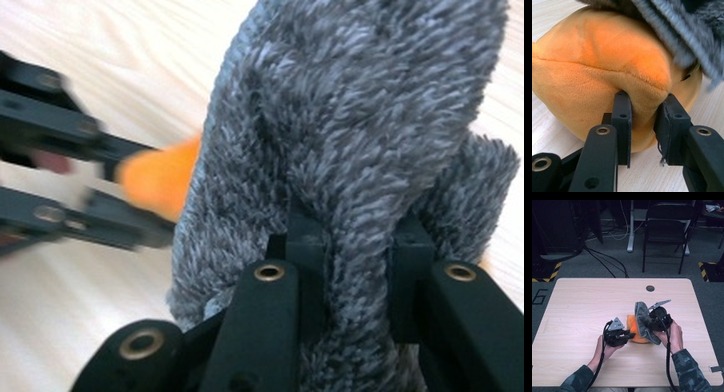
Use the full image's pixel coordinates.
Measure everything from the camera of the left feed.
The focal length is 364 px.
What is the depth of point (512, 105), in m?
0.238
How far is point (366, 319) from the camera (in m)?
0.077
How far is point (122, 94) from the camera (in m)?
0.256
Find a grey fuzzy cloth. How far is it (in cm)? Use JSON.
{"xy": [361, 117], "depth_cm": 7.7}
